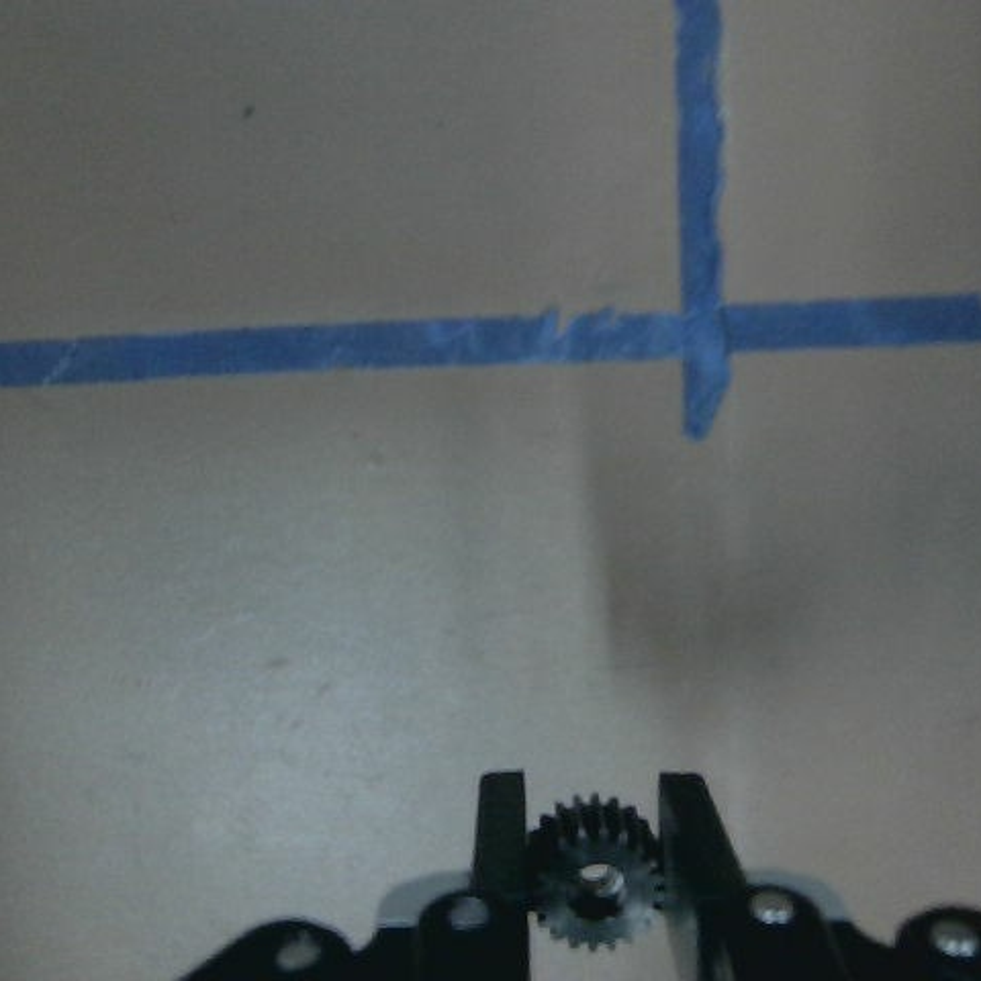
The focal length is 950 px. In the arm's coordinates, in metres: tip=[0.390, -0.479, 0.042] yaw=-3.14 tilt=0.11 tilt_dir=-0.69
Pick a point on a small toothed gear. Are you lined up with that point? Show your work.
Small toothed gear: pixel (595, 877)
Where the gripper would land: (595, 746)
Gap right in the image ≈ 0.001 m
Gap up in the image ≈ 0.000 m
Image right, in the arm's axes = (cos(yaw), sin(yaw)) = (cos(-3.14), sin(-3.14)) = (-1.000, -0.002)
Image up, in the arm's axes = (-sin(yaw), cos(yaw)) = (0.002, -1.000)
Move = gap right × image right + gap up × image up = 0.001 × (-1.000, -0.002) + 0.000 × (0.002, -1.000) = (-0.001, 0.000) m
Goal = tip + move = (0.390, -0.479) + (-0.001, 0.000) = (0.389, -0.479) m
Length of the move = √((-0.001)² + 0.000²) = 0.001 m
Lined up (within 0.02 m)? 0.001 < 0.02, so yes
